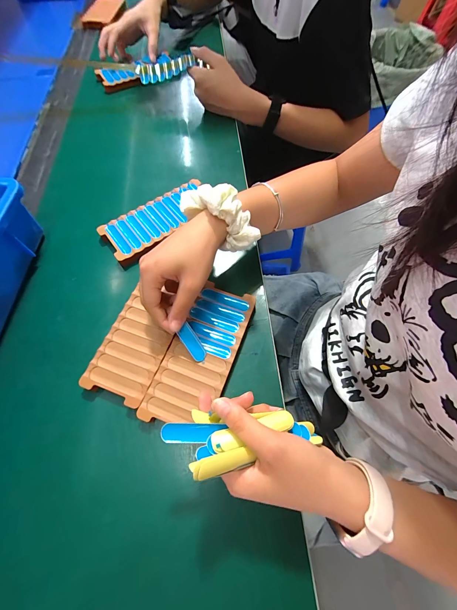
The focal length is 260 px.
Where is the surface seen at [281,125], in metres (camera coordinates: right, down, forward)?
(0.104, -0.355, 0.514)

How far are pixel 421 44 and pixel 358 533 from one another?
184.6cm

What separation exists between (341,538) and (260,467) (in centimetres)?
7.8

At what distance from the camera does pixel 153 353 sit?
30.1 centimetres

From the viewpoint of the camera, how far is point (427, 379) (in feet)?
0.60

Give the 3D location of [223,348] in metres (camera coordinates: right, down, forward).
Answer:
(-0.005, 0.051, 0.303)

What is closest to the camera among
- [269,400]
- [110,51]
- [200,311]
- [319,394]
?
[269,400]

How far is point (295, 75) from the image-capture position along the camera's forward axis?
0.49 meters

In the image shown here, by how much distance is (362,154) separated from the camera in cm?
31.0

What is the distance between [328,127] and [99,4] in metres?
0.67

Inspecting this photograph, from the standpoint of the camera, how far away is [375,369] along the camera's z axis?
0.819 ft

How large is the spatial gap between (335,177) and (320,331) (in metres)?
0.22

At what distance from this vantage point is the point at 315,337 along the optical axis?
0.41m

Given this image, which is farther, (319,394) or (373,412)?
(319,394)

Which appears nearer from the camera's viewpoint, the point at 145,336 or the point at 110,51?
the point at 145,336

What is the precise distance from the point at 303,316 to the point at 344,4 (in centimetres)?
49.4

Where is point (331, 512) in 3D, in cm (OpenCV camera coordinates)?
(7.6, 15.1, 19.1)

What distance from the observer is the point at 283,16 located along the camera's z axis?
1.453 feet

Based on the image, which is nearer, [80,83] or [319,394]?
[319,394]

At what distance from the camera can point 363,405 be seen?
11.69 inches

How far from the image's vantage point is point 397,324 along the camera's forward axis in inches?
8.44

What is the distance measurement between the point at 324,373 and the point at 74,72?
0.76 metres

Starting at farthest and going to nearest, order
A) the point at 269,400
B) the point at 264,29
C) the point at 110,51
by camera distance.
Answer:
1. the point at 110,51
2. the point at 264,29
3. the point at 269,400
